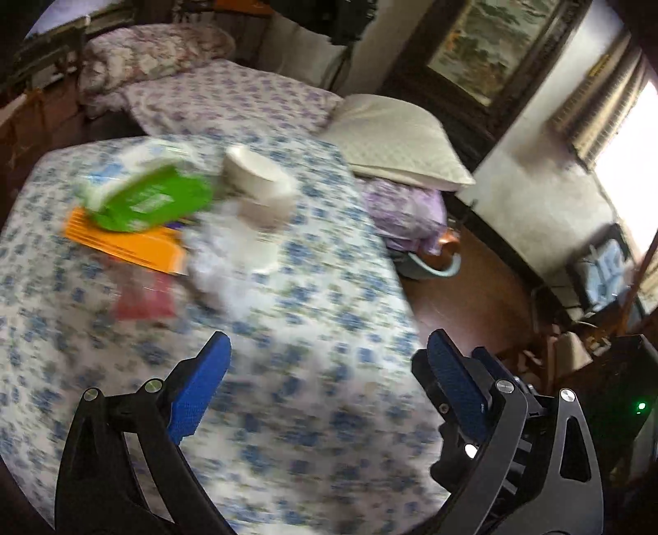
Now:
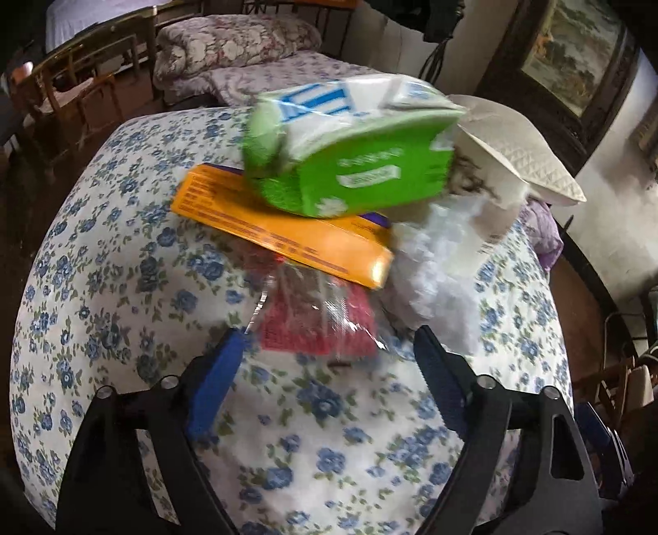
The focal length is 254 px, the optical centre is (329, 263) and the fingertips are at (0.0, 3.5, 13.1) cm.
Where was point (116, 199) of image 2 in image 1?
[38, 227]
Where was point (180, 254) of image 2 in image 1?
[75, 263]
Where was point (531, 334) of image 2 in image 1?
[353, 308]
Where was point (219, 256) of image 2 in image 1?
[98, 263]
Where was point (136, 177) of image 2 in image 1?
[50, 208]
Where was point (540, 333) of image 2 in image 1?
[366, 308]
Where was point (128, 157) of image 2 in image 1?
[45, 191]
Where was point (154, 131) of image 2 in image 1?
[63, 167]
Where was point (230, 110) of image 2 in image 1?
[118, 143]
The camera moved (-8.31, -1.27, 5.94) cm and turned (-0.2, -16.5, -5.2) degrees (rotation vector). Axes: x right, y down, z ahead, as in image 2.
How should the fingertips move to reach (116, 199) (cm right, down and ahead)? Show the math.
Match in image 1: (38, 227)
Lens distortion: too large to triangulate
Depth by eye ≈ 14.9 cm
Right of the camera ≈ -17.6 cm
Down from the camera ≈ -5.3 cm
Offset = (right, down, depth) - fingertips = (-17.6, -5.3, 14.9) - (0.0, 3.5, 13.1) = (-17.6, -8.8, 1.8) cm
Is that point where the fingertips would close? no
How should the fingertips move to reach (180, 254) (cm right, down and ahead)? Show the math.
Match in image 1: (75, 263)
Lens distortion: too large to triangulate
Depth by eye ≈ 13.8 cm
Right of the camera ≈ -9.2 cm
Down from the camera ≈ -0.6 cm
Offset = (right, down, depth) - fingertips = (-9.2, -0.6, 13.8) - (0.0, 3.5, 13.1) = (-9.2, -4.1, 0.7) cm
Is that point where the fingertips would close? no
